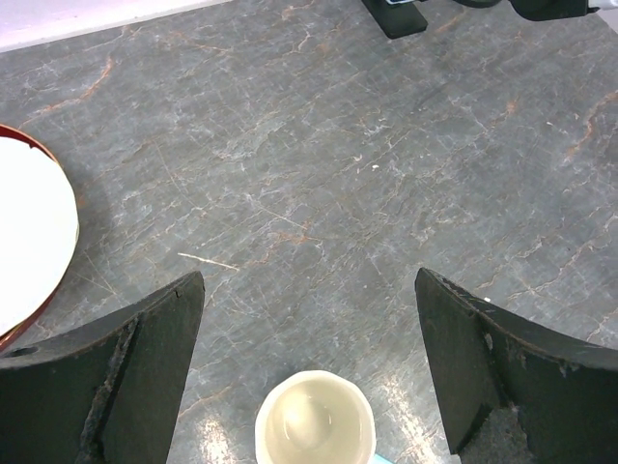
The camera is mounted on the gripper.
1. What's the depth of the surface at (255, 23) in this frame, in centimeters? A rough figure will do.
56 centimeters.
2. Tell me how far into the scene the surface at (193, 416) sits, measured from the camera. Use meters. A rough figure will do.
0.35 meters.
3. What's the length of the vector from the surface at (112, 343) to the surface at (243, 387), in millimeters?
307 millimeters.
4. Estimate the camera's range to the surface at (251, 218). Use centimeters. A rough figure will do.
43 centimeters.
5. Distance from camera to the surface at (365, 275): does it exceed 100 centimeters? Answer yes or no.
No.
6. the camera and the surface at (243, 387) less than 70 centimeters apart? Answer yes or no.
Yes.
